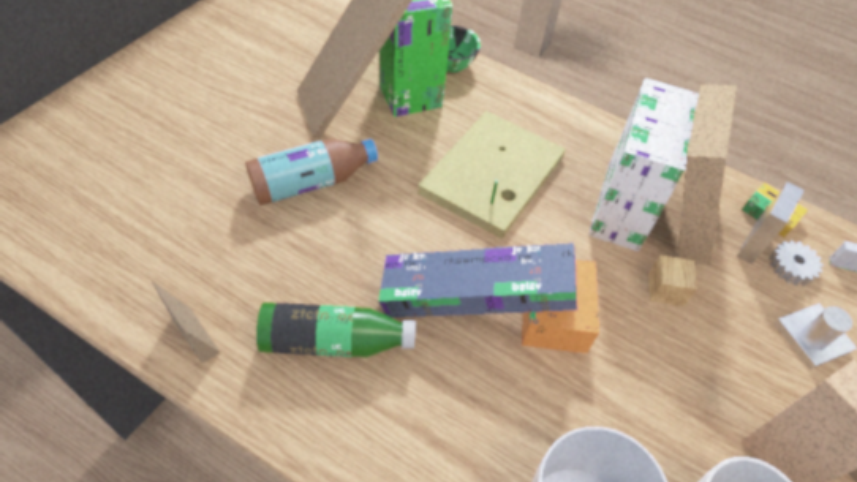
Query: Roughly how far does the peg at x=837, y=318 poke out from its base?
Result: ~4.7 centimeters
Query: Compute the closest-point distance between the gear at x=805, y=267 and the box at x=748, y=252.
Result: ~1.4 centimeters
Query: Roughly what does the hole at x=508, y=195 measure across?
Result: ~2.1 centimeters
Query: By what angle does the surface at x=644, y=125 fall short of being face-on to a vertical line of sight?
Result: ~0 deg
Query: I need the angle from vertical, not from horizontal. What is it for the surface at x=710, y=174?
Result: ~0 deg
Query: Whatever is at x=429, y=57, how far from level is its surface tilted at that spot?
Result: ~90 deg
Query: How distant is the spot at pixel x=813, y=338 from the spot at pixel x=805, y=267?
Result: ~11.4 centimeters
